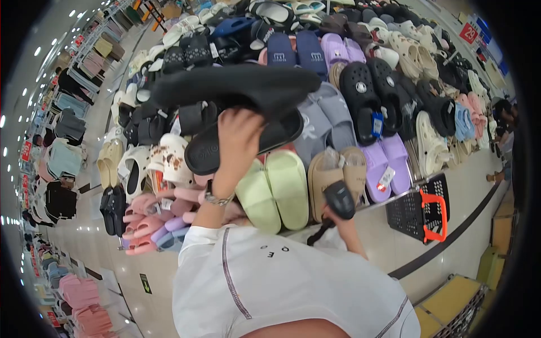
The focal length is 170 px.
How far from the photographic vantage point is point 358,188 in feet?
1.510

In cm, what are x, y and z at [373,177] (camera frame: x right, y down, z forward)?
(38.1, 2.7, 49.5)

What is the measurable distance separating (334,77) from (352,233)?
1.650 feet

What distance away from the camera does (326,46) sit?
0.487 m

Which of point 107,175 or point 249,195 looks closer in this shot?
point 249,195

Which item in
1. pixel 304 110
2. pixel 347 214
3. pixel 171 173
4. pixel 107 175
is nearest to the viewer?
pixel 347 214

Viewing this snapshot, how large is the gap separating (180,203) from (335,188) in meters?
0.507

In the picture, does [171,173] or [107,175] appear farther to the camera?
[107,175]

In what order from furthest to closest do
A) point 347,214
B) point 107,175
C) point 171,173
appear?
point 107,175 > point 171,173 > point 347,214

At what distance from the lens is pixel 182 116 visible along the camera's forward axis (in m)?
0.520

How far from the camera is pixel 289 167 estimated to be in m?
0.487

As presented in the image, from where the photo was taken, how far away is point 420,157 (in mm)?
441

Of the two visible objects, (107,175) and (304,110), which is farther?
(107,175)

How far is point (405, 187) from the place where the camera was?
462 millimetres

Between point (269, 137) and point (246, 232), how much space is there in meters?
0.186

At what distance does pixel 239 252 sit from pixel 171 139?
0.461 m

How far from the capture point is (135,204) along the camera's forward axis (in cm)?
54.6

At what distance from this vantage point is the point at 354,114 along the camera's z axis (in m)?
0.473

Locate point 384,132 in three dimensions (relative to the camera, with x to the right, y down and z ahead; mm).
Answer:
(451, -135, 500)

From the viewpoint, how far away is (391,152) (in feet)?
1.543

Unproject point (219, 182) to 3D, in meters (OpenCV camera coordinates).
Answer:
(-0.069, 0.021, 0.292)

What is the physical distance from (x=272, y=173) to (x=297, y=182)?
0.250ft

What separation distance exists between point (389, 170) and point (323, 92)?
35.9cm
